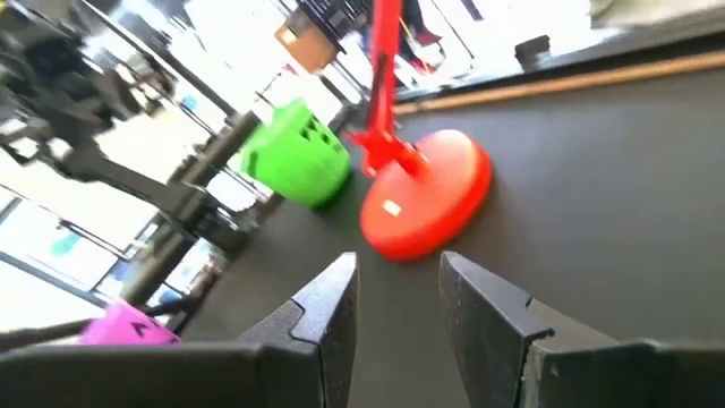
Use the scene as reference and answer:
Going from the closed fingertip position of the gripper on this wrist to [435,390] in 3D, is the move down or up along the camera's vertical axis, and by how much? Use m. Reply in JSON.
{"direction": "down", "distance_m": 0.103}

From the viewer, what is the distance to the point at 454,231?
322 millimetres

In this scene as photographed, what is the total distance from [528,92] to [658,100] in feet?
0.435

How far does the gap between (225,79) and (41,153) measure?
3317mm

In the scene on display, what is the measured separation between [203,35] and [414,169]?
353.7cm

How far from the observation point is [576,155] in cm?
28.2

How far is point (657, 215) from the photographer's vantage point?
8.28 inches

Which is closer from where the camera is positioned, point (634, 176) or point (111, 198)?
point (634, 176)

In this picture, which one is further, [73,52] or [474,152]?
[73,52]

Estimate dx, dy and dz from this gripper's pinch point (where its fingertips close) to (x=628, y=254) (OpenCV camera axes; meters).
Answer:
(0.138, 0.010, 0.099)

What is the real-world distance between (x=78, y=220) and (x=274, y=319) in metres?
3.958

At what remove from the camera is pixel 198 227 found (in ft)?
2.263

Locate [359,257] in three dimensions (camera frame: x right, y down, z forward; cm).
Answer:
(-1.1, 5.9, 40.9)

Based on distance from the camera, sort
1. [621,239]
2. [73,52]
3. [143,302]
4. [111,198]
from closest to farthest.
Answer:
[621,239] < [73,52] < [143,302] < [111,198]

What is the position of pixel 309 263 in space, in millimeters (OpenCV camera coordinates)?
(-79, 77, 486)

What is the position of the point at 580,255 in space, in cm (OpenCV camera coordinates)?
(13.2, 3.2, 22.9)

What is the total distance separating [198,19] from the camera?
10.429ft

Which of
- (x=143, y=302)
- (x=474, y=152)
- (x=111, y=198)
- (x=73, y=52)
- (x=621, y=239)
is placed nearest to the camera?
(x=621, y=239)

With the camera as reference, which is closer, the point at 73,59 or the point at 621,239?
the point at 621,239

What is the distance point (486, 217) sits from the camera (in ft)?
1.016

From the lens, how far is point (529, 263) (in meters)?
0.252

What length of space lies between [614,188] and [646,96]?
3.45 inches

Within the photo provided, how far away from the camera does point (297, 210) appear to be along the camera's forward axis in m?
0.653

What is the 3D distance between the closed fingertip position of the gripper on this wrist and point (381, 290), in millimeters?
246

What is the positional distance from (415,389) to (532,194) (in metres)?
0.171

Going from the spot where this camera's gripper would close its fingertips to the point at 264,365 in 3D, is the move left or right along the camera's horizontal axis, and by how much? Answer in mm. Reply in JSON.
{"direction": "left", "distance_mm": 20}

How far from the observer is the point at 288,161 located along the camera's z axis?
20.41 inches
